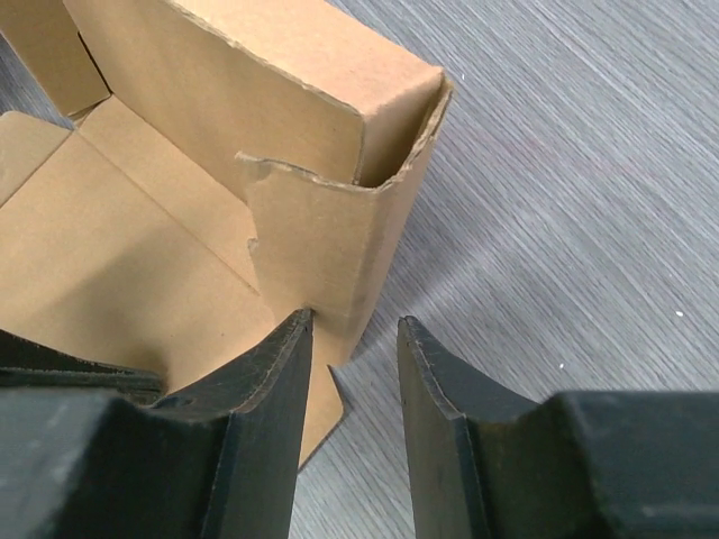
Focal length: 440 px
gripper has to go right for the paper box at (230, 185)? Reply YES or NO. NO
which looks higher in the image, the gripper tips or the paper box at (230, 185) the paper box at (230, 185)
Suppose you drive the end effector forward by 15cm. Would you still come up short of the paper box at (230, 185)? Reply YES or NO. NO
